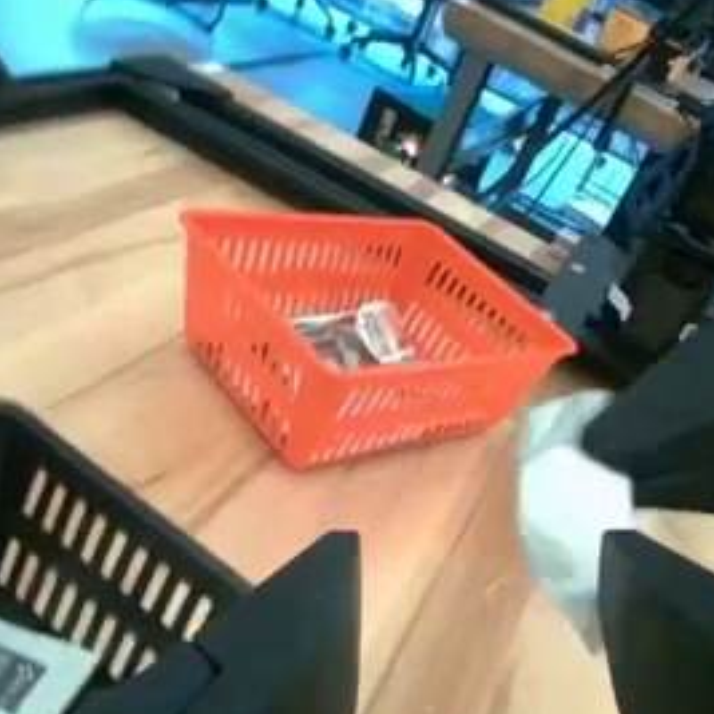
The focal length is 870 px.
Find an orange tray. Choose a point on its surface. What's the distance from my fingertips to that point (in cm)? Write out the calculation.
Where the fingertips would meet: pixel (487, 577), depth ≈ 11.0 cm
Orange tray: pixel (279, 266), depth ≈ 40.6 cm
Forward = object depth − fingertip depth = 40.6 − 11.0 = 29.6 cm
Right of the fingertips ≈ -7.0 cm
Down from the fingertips ≈ -9.4 cm
Total distance = √(forward² + right² + down²) = √(29.6² + (-7.0)² + (-9.4)²) = 31.8 cm
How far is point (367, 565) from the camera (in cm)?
32.0
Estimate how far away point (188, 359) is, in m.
0.378
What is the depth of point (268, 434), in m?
0.349
